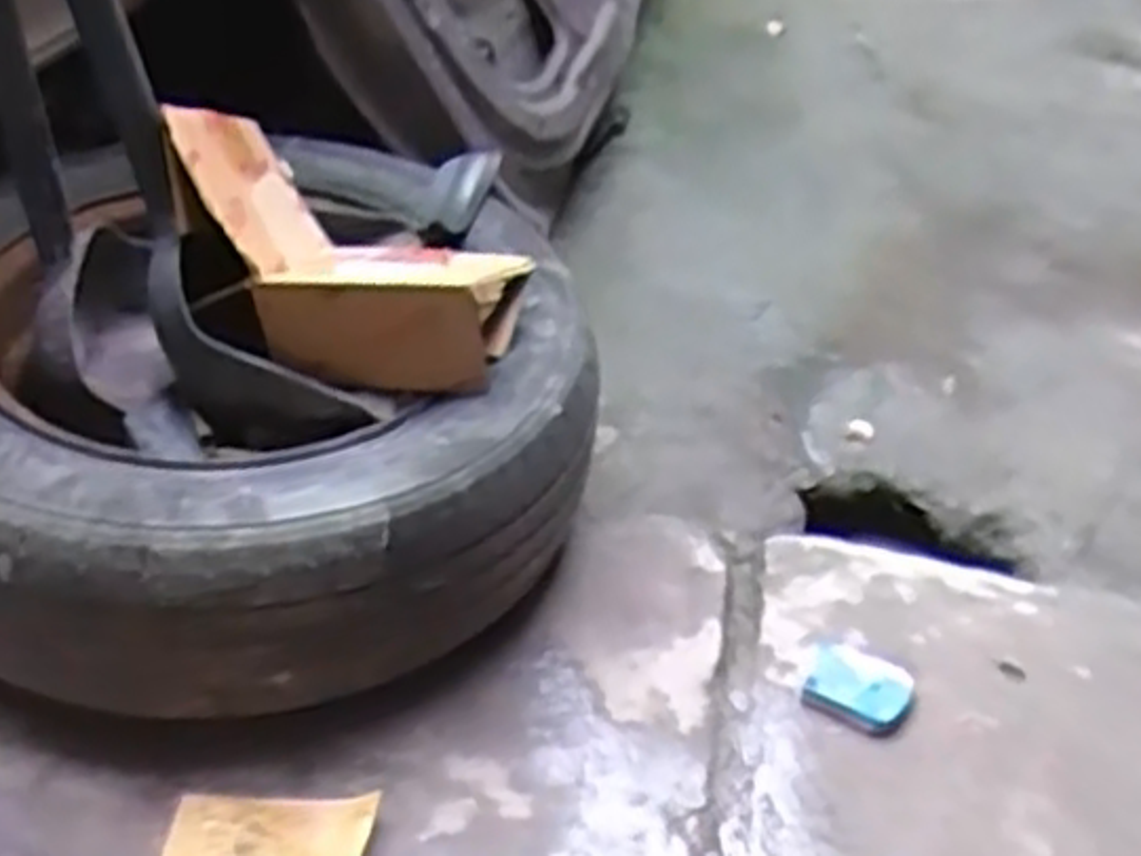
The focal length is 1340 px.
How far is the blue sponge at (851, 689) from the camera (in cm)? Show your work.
Edges: (812, 669), (910, 709)
Physical size ≈ 8.0 cm
Apparent size = √((910 - 812)² + (709 - 669)²) = 106 px
Depth = focal length × physical size / apparent size = 1340 × 8.0 / 106 = 101.1 cm
